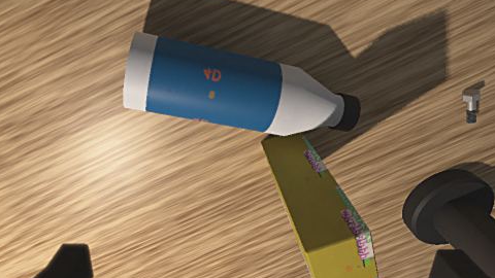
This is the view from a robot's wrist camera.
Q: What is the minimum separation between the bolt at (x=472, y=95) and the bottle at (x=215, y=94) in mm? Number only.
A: 114
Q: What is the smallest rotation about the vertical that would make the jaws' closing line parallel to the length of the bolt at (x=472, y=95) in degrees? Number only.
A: 68
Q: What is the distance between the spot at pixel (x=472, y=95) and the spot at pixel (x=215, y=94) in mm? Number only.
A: 237
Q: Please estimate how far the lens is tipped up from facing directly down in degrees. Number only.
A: 29
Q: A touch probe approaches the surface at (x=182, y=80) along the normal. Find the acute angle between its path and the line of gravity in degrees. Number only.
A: 17
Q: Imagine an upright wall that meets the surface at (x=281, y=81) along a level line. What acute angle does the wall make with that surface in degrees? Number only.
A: 45
